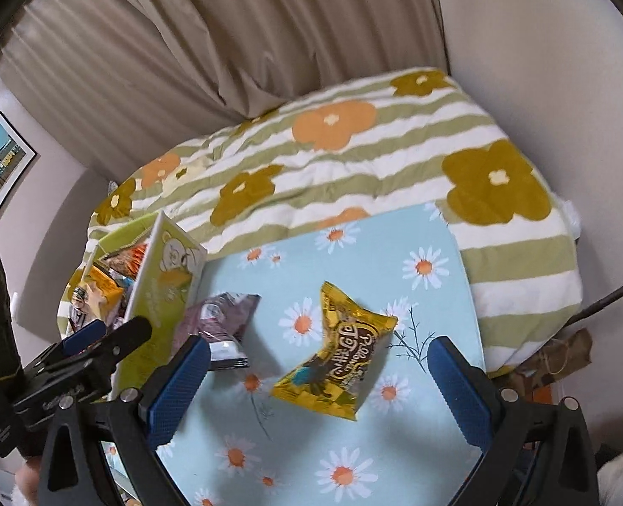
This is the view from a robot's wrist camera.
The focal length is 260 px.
For point (369, 155) versus point (452, 226), closer to the camera is point (452, 226).
Checking point (203, 279) against point (358, 242), the farther from the camera turns out to be point (203, 279).
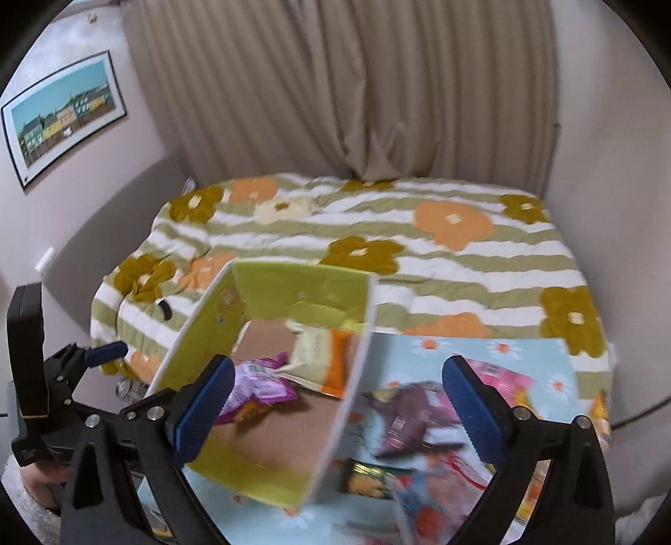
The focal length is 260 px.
For point (512, 201) versus point (355, 307), closer to the camera is point (355, 307).
Checking point (148, 243) against point (266, 354), the farther from the camera turns out to be point (148, 243).
